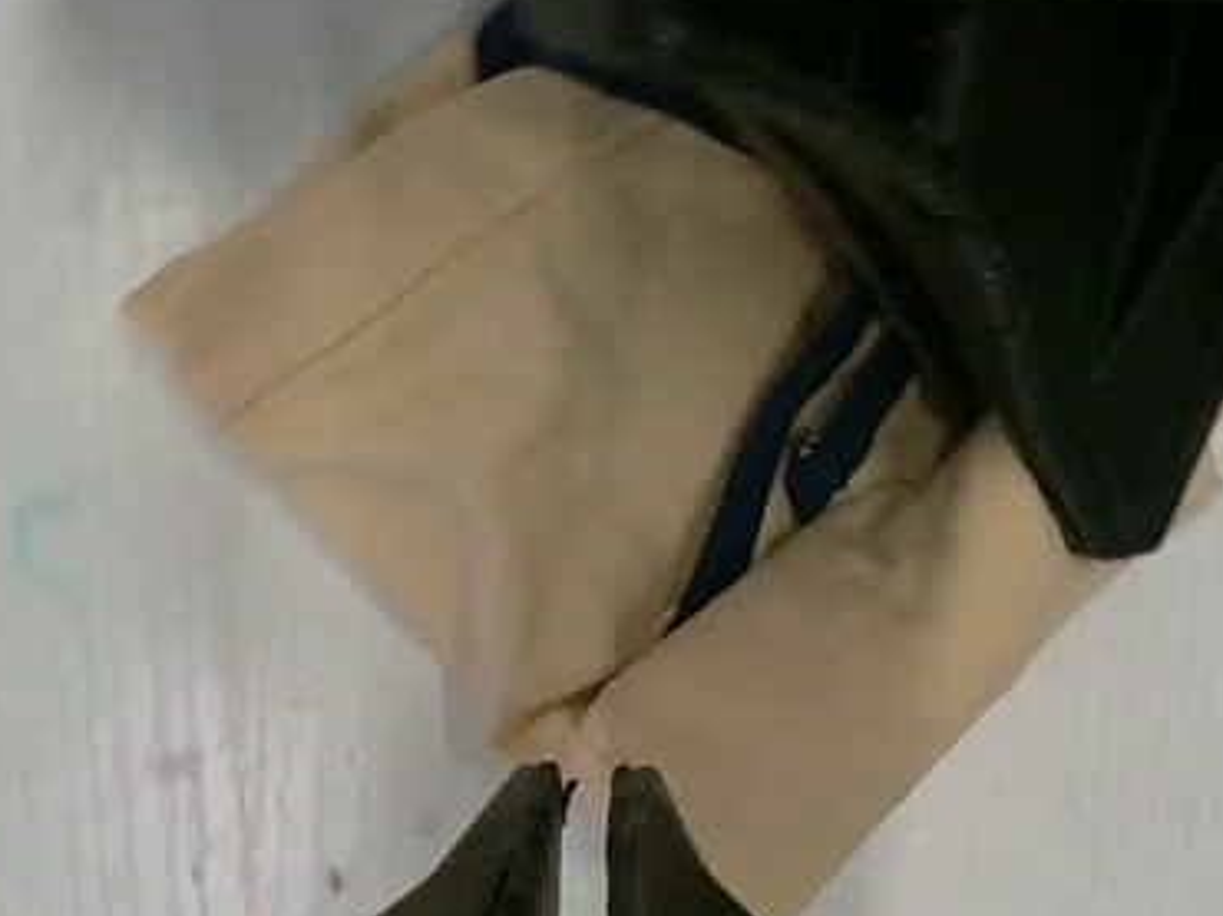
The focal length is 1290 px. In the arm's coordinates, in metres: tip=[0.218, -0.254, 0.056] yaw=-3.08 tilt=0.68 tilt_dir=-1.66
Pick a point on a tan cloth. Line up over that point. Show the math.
Tan cloth: at (497, 335)
Where the gripper would land: (571, 705)
Error right in the image ≈ -0.010 m
Error up in the image ≈ 0.051 m
Image right, in the arm's axes = (cos(yaw), sin(yaw)) = (cos(-3.08), sin(-3.08)) = (-0.998, -0.062)
Image up, in the arm's axes = (-sin(yaw), cos(yaw)) = (0.062, -0.998)
Move = error right · image right + error up · image up = -0.010 · (-0.998, -0.062) + 0.051 · (0.062, -0.998) = (0.013, -0.050) m
Target = tip + move = (0.218, -0.254) + (0.013, -0.050) = (0.231, -0.304) m
Distance to move = √(0.013² + (-0.050)²) = 0.052 m
Lined up before moving (within 0.02 m)? 0.052 ≥ 0.02, so no
